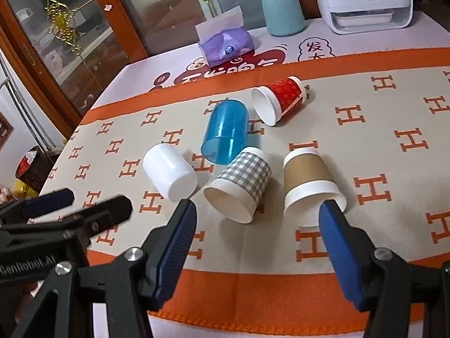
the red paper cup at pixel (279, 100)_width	58 mm
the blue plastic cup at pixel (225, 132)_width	70 mm
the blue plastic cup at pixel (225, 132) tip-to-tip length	114 mm
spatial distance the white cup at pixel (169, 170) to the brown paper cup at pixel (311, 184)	210 mm
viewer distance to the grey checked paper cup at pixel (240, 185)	302 mm
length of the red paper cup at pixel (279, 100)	98 mm
